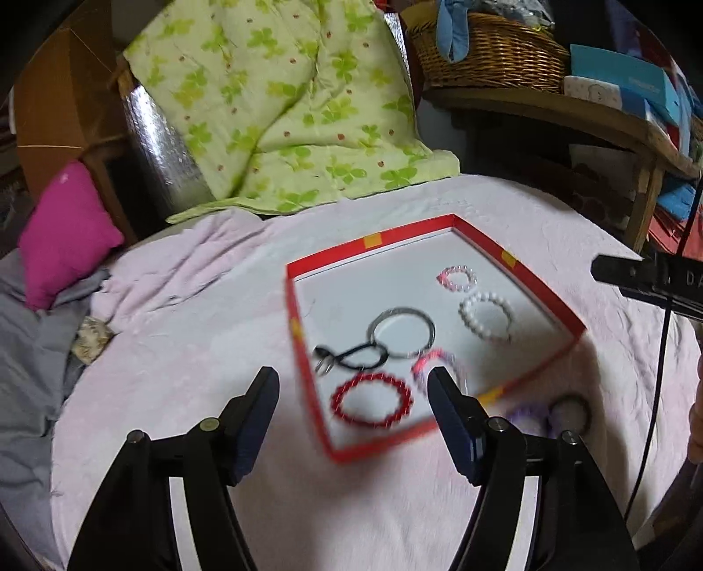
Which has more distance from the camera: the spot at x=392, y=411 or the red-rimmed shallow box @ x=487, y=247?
the red-rimmed shallow box @ x=487, y=247
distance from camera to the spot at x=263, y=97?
59.2 centimeters
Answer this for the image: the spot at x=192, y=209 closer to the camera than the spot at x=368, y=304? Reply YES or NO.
NO
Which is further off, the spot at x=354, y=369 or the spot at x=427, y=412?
the spot at x=354, y=369
